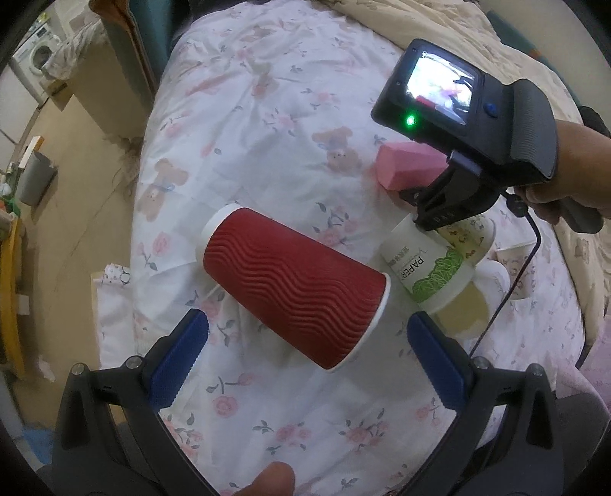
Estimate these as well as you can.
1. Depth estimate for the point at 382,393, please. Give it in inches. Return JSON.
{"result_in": 7.5}
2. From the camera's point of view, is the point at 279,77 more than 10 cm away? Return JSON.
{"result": true}
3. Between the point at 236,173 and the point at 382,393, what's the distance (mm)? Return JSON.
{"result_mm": 259}
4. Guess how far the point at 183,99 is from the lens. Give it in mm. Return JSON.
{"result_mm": 222}
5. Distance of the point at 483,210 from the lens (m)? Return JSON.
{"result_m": 0.123}
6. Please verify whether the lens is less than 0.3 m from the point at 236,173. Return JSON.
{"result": true}
